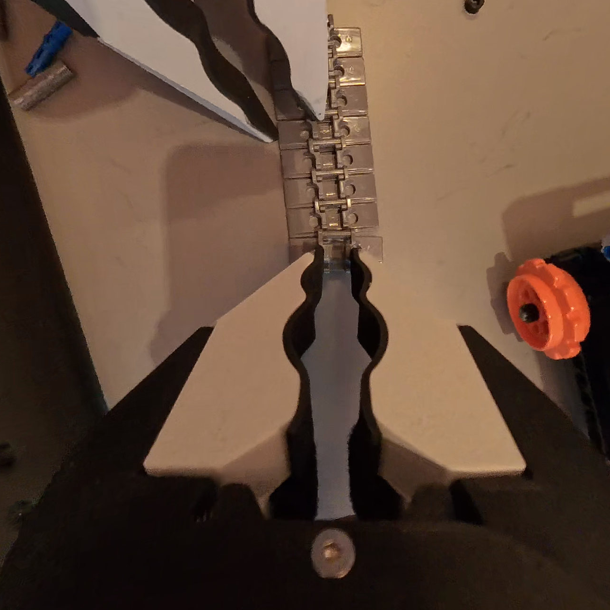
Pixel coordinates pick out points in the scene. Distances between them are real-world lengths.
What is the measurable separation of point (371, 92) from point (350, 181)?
0.131ft

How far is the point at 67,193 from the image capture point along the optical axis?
0.526 feet

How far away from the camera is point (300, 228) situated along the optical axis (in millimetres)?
159

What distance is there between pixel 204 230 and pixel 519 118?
14.6 centimetres

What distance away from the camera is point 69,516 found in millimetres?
61

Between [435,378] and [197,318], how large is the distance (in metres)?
0.112

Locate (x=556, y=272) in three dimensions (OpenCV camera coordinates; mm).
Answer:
(91, -12, 129)

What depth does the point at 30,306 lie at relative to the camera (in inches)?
5.90

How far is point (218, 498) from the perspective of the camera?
6.3cm

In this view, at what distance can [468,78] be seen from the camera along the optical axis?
156 millimetres

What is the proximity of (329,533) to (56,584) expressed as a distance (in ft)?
0.117

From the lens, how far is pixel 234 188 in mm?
160

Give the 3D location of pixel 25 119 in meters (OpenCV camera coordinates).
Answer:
(-0.109, -0.074, 0.158)

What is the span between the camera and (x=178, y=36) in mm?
109

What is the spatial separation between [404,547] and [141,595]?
3.3cm

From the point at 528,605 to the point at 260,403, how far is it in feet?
0.164

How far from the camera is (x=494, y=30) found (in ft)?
0.507

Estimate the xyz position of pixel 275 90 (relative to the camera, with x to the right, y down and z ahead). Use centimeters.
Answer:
(-1.1, -8.9, 15.5)
